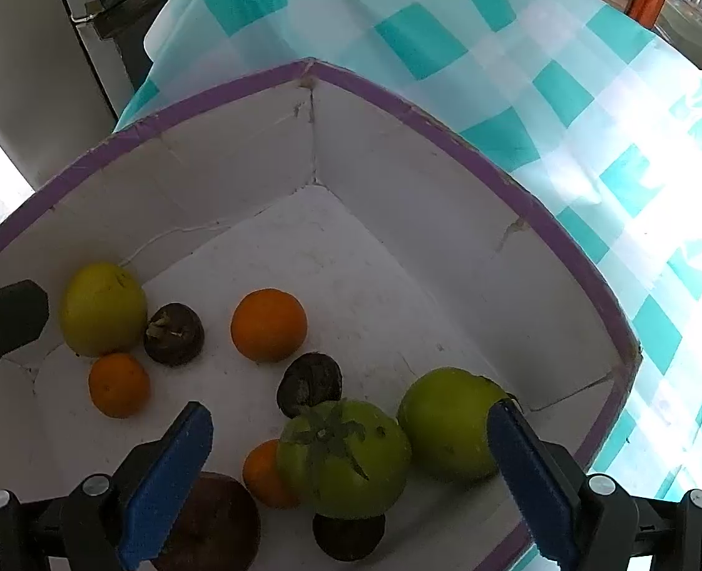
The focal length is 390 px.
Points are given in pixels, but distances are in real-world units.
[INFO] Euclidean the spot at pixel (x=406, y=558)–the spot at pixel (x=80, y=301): 23 cm
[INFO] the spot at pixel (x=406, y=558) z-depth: 15 cm
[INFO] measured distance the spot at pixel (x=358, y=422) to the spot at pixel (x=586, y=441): 9 cm
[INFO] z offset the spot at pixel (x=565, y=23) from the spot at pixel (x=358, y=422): 12 cm
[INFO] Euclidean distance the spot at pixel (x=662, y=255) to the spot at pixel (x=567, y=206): 12 cm
